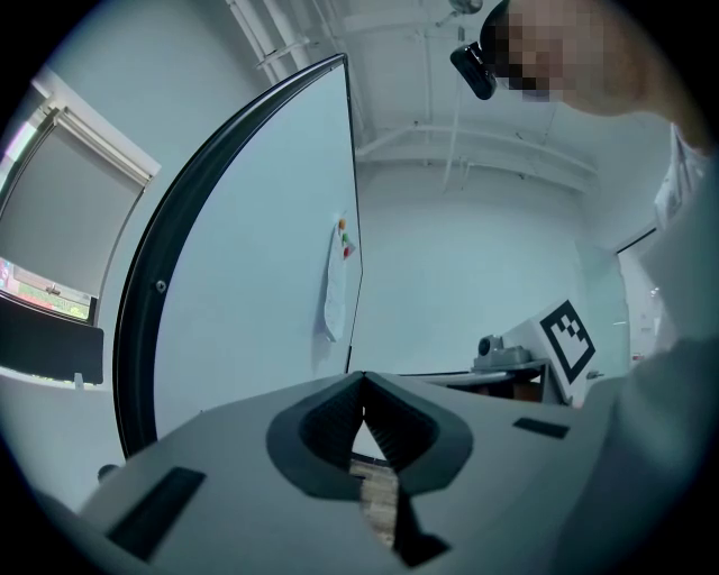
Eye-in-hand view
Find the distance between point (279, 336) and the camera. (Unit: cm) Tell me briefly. Close to 18.7 cm.
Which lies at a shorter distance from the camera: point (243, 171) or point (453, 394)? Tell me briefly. Point (453, 394) is in front.
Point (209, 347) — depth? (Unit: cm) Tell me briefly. 8.8 cm, roughly.
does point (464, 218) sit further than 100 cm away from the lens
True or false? true
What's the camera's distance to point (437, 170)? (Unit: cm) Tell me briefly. About 199.6 cm.
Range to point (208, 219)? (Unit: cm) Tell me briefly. Around 7.6 cm.
